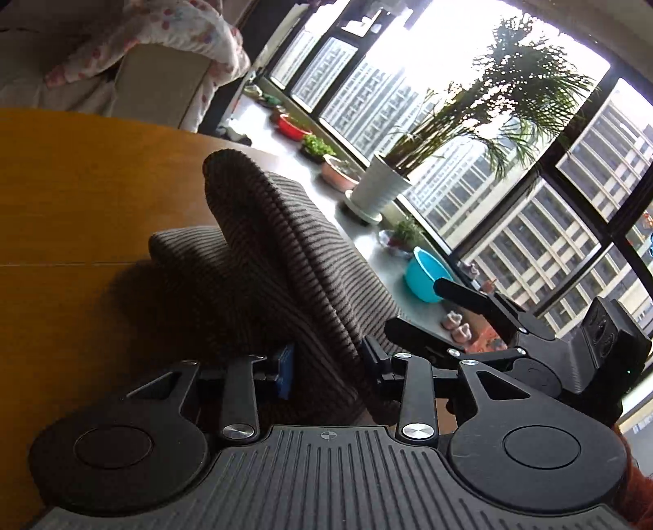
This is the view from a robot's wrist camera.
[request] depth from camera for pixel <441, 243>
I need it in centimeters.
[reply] 204.6 cm
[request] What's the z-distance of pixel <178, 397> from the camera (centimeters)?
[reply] 7.1 cm
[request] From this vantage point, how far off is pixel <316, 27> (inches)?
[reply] 111.3 in
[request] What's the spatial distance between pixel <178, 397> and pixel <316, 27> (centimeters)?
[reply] 404.2 cm
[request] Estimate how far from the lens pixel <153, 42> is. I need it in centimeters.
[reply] 44.9 cm
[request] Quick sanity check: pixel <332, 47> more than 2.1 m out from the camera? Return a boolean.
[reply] True
